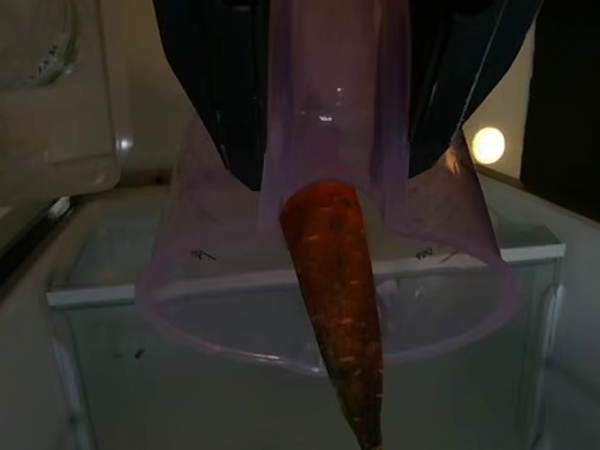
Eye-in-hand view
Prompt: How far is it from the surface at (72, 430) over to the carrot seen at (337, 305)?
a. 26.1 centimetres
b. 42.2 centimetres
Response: b.

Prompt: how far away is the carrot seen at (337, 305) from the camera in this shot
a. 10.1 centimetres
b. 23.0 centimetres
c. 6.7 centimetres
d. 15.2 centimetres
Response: a.

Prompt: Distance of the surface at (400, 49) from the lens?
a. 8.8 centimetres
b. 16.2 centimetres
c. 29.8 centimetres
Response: a.

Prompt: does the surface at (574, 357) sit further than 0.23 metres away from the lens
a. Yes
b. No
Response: a.

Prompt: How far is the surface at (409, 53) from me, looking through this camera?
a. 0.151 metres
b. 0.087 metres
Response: b.

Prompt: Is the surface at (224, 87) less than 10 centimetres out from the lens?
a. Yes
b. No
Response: a.

